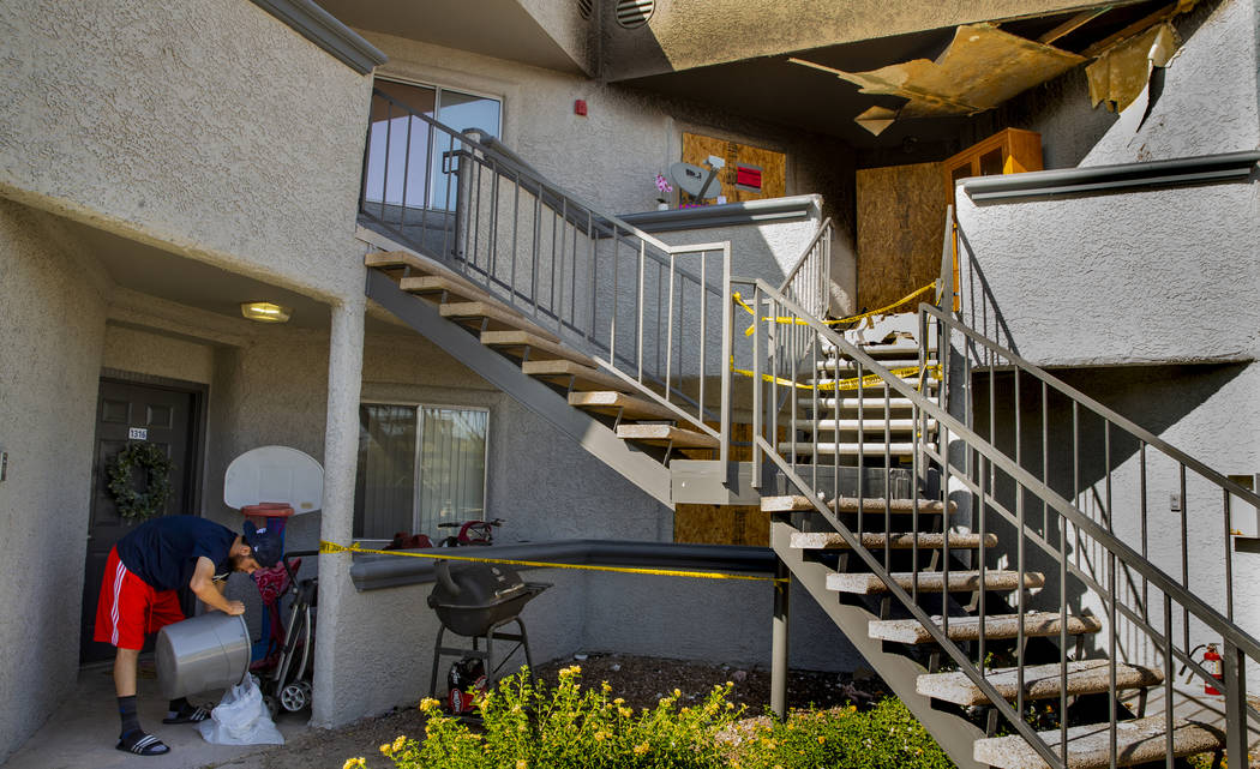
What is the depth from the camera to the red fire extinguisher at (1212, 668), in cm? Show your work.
Edge pixels: (1212, 643), (1212, 695)
Real size across the line of sight ~ 31.1 cm
Size in the image = 695 - 643 = 52 px
Focal length ~ 830 px
Depth = focal length * real size / size in the image = 830 * 31.1 / 52 = 496.4 cm
